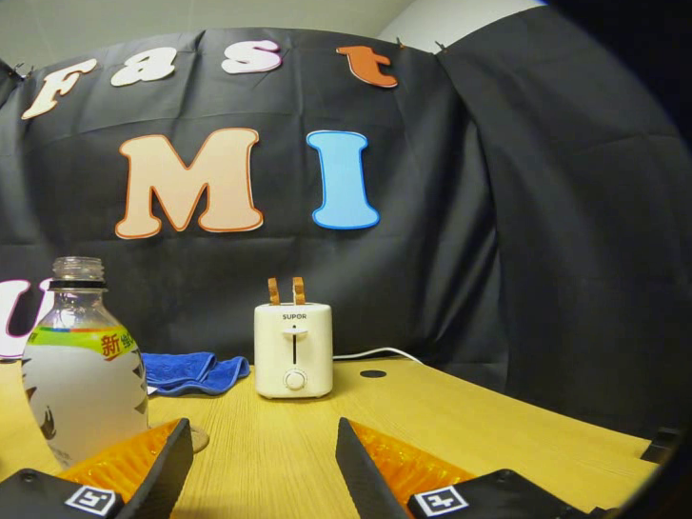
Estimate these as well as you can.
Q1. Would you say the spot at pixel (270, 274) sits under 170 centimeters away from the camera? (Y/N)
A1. Y

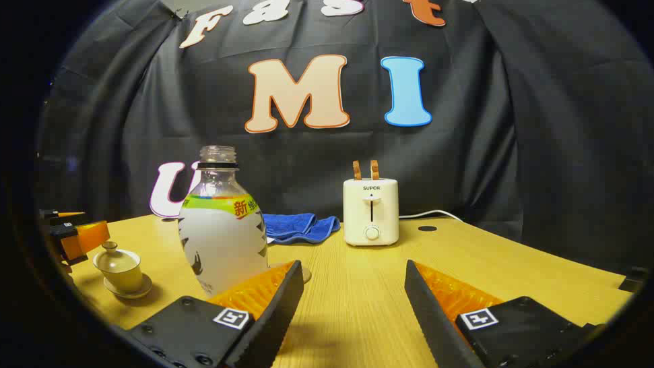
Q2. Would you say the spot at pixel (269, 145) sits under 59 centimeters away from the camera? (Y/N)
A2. N

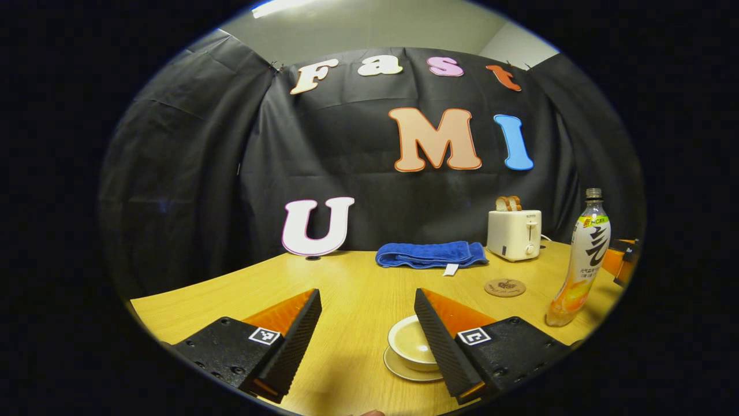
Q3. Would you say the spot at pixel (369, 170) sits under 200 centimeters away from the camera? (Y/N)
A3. Y

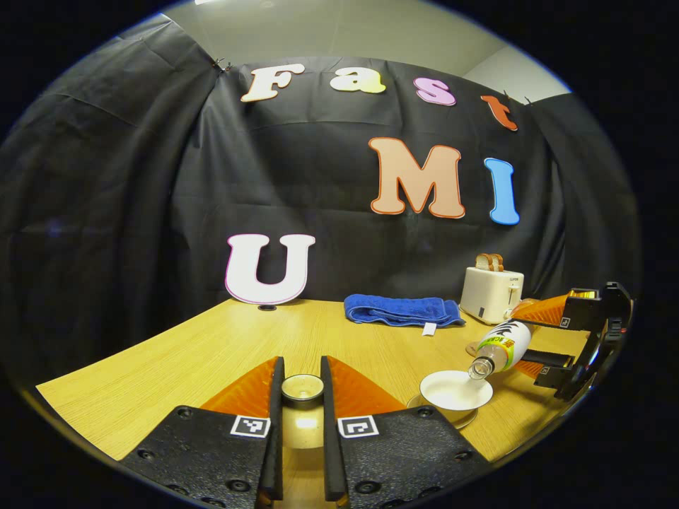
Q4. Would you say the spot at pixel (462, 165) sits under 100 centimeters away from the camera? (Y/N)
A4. Y

